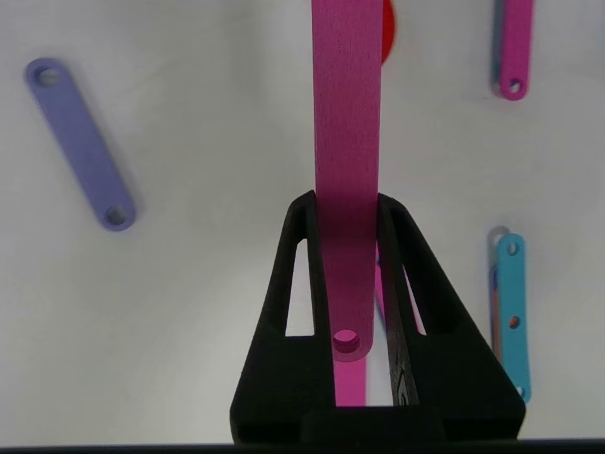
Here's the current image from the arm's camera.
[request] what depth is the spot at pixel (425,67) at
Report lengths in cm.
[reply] 24.4cm.
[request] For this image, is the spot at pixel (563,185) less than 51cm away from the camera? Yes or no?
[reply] Yes.
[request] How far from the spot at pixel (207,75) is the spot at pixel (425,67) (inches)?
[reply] 5.1in.
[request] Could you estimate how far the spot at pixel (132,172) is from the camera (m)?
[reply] 0.213m.
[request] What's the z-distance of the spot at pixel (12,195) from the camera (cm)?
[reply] 20.2cm.
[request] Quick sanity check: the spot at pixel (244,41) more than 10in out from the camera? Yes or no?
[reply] No.
